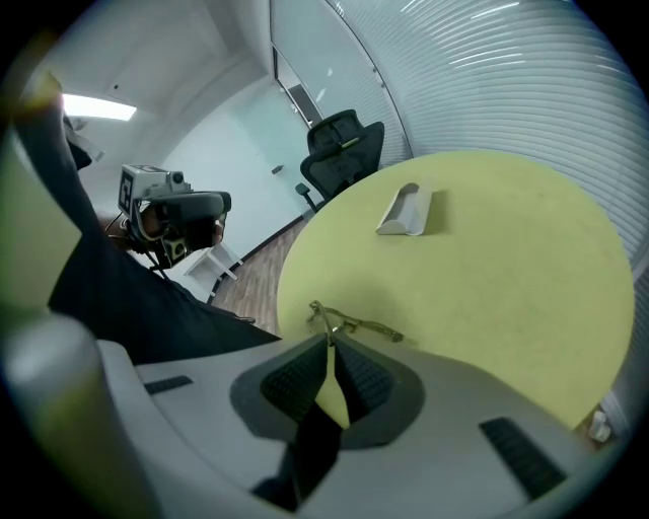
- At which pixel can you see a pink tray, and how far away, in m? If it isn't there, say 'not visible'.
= not visible
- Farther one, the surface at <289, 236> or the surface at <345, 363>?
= surface at <289, 236>
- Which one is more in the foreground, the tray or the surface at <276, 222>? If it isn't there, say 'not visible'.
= tray
